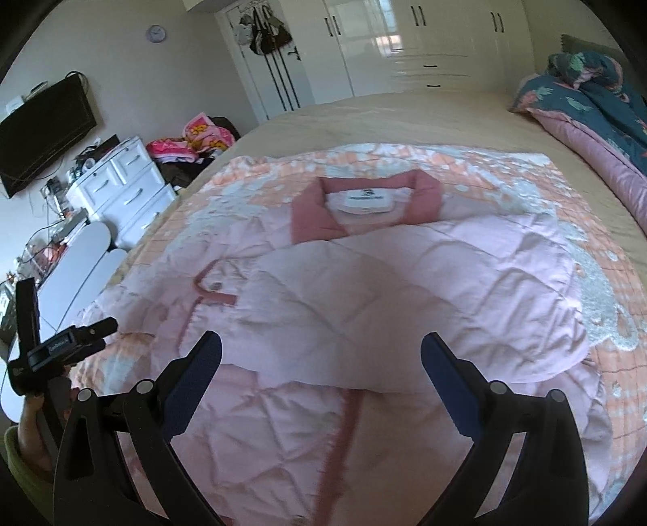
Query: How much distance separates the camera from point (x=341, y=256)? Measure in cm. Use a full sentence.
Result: Looking through the camera, point (x=341, y=256) is about 26.2 cm away.
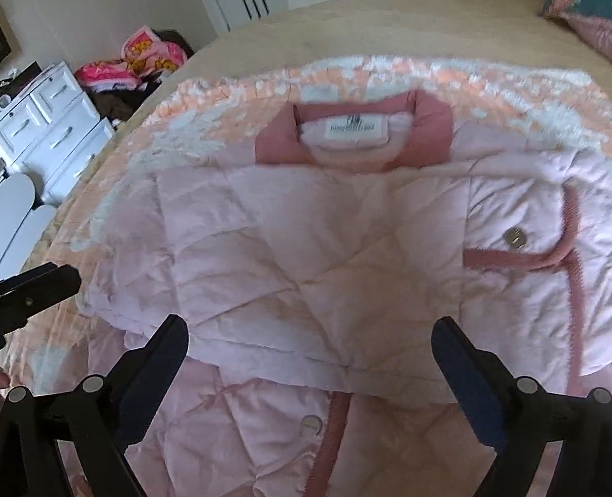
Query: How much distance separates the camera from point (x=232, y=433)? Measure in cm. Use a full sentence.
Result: Looking through the camera, point (x=232, y=433) is about 18.6 cm away.
